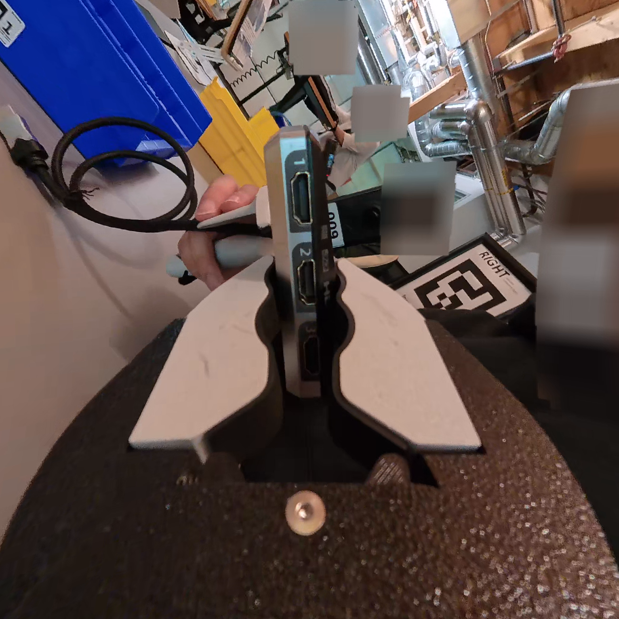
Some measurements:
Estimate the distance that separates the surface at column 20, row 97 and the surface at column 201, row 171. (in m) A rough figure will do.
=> 0.36 metres
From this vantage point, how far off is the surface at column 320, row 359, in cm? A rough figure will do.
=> 11 centimetres
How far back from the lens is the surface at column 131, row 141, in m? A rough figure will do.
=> 0.33 metres
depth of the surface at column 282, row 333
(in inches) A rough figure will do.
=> 5 inches
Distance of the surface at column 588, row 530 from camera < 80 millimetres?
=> yep
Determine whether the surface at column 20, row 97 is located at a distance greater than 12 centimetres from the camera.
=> yep
